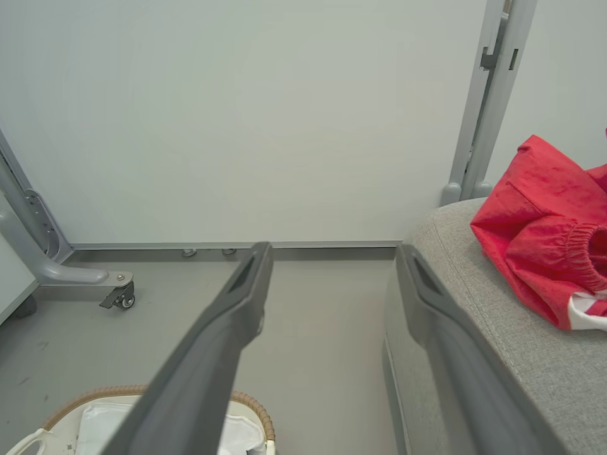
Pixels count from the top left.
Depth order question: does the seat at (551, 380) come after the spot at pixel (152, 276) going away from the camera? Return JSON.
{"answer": false}
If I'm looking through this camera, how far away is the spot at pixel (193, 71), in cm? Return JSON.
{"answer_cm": 57.4}
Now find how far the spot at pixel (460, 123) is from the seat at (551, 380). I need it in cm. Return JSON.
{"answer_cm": 52.2}
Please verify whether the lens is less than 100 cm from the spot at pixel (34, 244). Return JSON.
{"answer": true}
